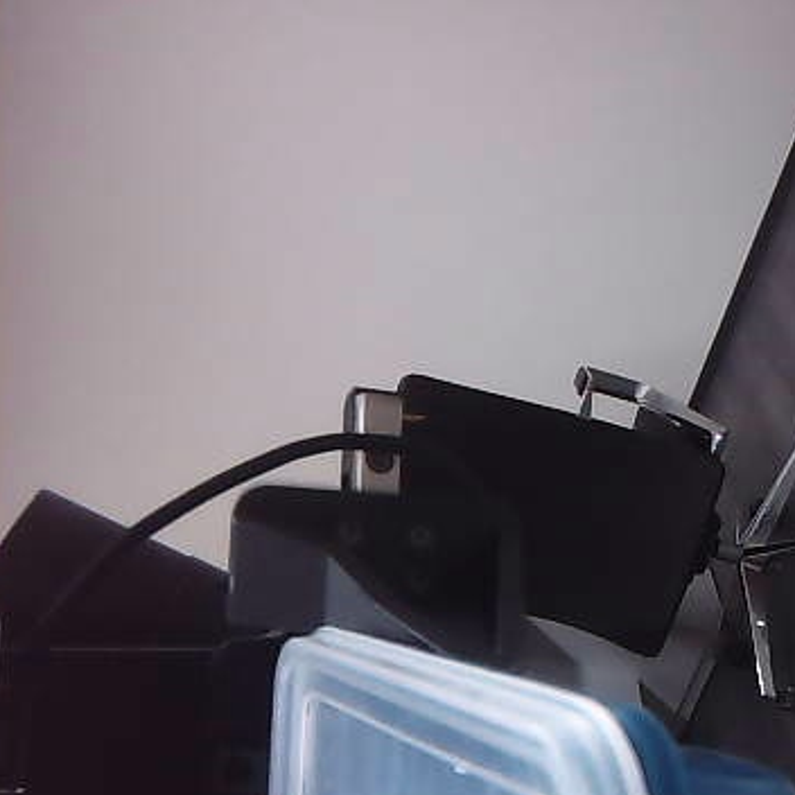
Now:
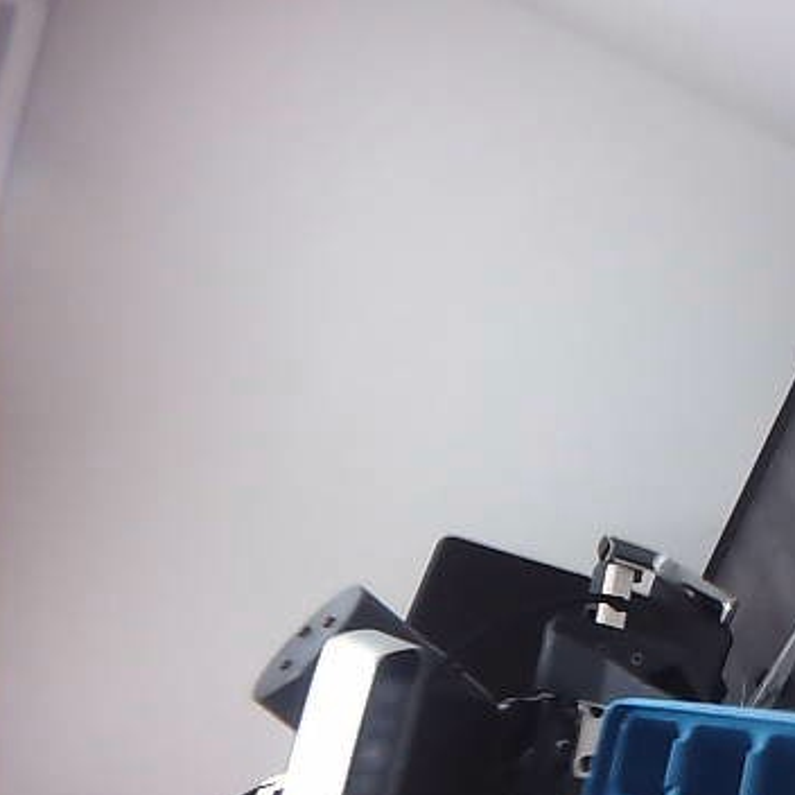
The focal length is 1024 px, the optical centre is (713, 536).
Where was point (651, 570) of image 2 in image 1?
[634, 401]
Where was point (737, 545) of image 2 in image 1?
[722, 370]
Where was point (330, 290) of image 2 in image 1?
[257, 106]
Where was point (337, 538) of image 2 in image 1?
[299, 385]
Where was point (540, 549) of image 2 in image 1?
[513, 385]
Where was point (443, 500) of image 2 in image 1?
[408, 338]
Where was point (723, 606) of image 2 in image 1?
[713, 435]
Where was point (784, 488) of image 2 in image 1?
[770, 307]
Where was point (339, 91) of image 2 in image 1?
out of view
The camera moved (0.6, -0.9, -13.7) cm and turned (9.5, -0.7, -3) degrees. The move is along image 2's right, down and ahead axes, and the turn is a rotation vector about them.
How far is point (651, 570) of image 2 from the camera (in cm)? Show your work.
In image 1: (634, 401)
Lens distortion: small
Without the rotation = (634, 401) rotated by (-9.5, 0.7, 3) degrees = (650, 568)
Parallax in y = 568 − 570 = -2 px, too small to triangulate
Depth ≈ 270.9 cm
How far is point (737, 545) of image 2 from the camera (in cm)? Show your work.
In image 1: (722, 370)
Lens distortion: small
Without the rotation = (722, 370) rotated by (-9.5, 0.7, 3) degrees = (738, 542)
Parallax in y = 542 − 545 = -3 px, too small to triangulate
Depth ≈ 382.2 cm
